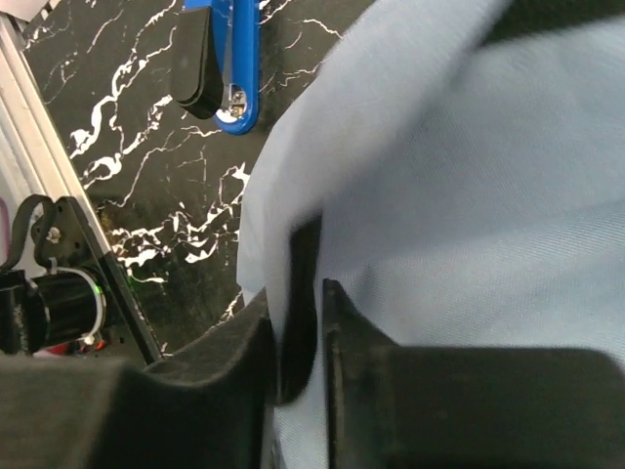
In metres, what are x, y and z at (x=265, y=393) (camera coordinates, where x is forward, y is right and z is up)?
(0.091, -0.010, -0.034)

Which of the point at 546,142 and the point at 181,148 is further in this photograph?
the point at 181,148

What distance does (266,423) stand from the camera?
9.4cm

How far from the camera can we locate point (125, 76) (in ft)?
1.213

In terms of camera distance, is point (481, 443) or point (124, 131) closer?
point (481, 443)

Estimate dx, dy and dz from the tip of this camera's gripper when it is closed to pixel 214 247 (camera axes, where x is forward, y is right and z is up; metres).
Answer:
(0.194, -0.075, 0.008)

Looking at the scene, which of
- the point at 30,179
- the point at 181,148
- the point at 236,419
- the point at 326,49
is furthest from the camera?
the point at 30,179

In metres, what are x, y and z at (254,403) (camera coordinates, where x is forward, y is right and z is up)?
(0.078, -0.011, -0.031)

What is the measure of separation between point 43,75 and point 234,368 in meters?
0.459

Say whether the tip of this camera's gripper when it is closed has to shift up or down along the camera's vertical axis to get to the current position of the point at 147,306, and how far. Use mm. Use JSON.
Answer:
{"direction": "down", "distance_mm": 45}

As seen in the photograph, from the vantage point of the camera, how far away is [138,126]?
368 millimetres

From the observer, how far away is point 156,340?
1.239ft

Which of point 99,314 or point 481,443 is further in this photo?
point 99,314

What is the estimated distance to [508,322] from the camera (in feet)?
0.679

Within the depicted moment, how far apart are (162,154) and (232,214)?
0.280 ft

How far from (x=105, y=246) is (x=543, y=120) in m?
0.370

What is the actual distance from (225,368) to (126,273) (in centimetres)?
35.1

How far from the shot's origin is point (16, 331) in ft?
0.990

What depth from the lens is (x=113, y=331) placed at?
1.277 ft

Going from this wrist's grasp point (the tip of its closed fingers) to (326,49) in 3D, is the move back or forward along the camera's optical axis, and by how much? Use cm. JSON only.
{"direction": "forward", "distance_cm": 14.3}

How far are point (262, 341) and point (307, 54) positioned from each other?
10.06 inches

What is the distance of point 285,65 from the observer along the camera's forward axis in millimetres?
306

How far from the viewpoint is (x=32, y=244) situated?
43.5cm

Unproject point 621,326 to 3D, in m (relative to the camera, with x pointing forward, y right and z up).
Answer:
(0.193, 0.145, -0.043)

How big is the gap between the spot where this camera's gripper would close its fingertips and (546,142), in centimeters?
11.8

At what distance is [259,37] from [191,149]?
0.102 meters

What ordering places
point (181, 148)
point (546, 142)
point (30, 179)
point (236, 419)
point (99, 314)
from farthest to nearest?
point (30, 179), point (99, 314), point (181, 148), point (546, 142), point (236, 419)
